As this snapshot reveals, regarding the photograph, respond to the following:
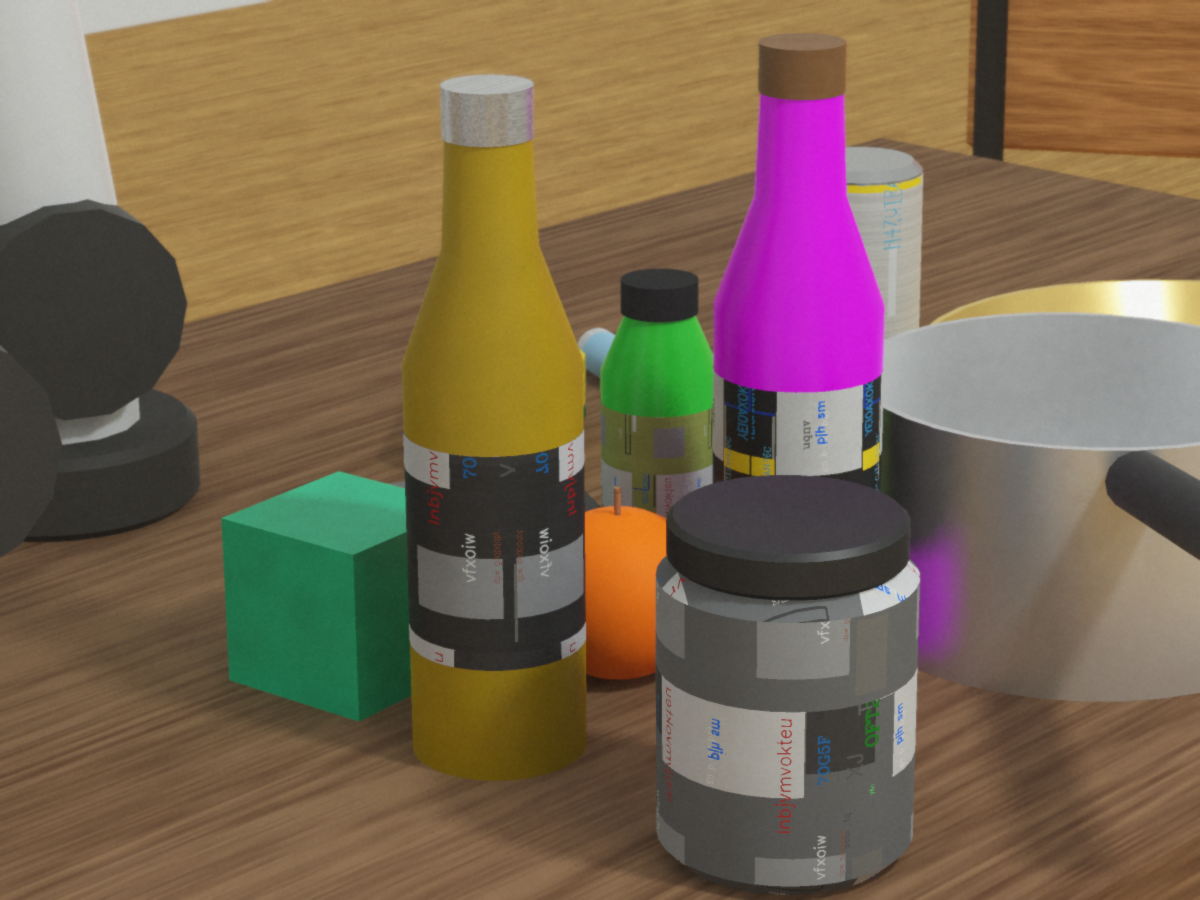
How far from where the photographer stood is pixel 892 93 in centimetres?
580.6

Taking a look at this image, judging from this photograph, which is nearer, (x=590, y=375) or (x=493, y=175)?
(x=493, y=175)

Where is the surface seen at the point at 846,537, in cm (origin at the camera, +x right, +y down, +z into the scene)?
(7.4, 2.6, 92.7)

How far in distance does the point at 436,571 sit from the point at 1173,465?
0.822 ft

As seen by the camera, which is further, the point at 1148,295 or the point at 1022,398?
the point at 1148,295

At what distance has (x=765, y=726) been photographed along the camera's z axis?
0.928m

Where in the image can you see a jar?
[786, 683]

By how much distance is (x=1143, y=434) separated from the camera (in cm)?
122.1

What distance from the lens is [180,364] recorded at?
1.483m

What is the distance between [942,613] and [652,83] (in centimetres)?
486.4

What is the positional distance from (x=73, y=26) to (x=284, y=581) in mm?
275

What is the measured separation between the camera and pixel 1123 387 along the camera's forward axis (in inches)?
47.99

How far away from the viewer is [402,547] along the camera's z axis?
42.53 inches

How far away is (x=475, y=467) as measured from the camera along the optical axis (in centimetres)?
99.7

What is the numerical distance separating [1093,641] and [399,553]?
246mm

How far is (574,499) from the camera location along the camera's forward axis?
1017 millimetres

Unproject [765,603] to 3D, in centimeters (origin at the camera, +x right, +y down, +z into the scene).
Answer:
(4.9, 4.6, 91.9)
